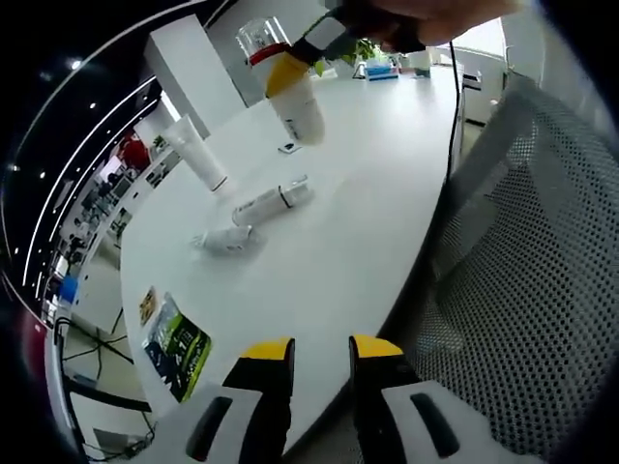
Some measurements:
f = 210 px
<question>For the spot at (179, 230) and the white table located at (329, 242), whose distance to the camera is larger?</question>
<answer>the spot at (179, 230)</answer>
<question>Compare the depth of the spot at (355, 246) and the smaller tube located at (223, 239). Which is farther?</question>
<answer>the smaller tube located at (223, 239)</answer>
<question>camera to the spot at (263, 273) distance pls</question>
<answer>23 cm</answer>
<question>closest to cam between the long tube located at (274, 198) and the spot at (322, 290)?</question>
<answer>the spot at (322, 290)</answer>
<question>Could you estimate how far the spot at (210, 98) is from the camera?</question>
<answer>186 cm</answer>
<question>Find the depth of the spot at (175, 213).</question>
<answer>44 cm</answer>
